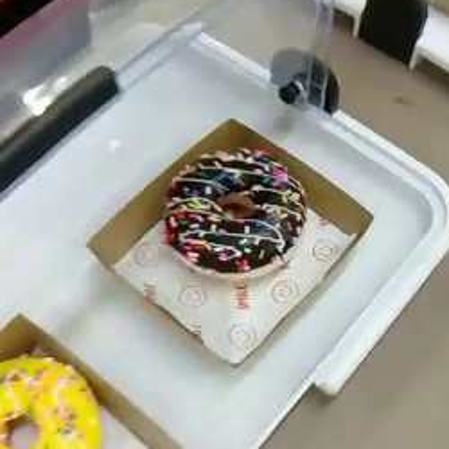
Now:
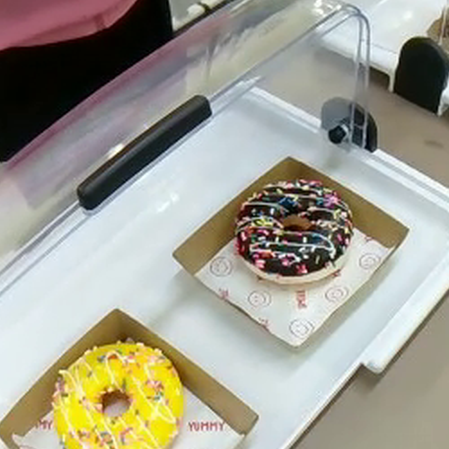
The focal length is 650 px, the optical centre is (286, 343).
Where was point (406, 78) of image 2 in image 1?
[374, 23]
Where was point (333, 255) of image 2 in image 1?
[281, 248]
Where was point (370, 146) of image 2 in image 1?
[330, 107]
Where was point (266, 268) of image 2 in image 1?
[200, 263]
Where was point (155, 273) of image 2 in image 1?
[66, 264]
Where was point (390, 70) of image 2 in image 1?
[356, 13]
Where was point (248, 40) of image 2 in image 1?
out of view
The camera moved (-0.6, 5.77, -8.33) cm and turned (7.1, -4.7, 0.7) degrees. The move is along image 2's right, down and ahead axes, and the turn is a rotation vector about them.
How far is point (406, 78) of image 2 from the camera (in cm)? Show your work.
Match in image 1: (374, 23)
Lens distortion: too large to triangulate
Depth ≈ 61.2 cm
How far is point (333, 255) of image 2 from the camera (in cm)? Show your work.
Match in image 1: (281, 248)
Lens distortion: small
With the camera's turn undone = (281, 248) rotated by (-7.1, 4.7, -0.7) degrees = (334, 329)
Shift in y = 329 - 255 = 74 px
Pixels from centre = 329 - 343 = -14 px
Depth = (focal length · move down - pixels from centre · move ahead) / shift = (650 · 5.77 - (-14) · (-8.33)) / 74 = (3750.5 - 116.62) / 74 = 3633.88 / 74 = 49.1 cm
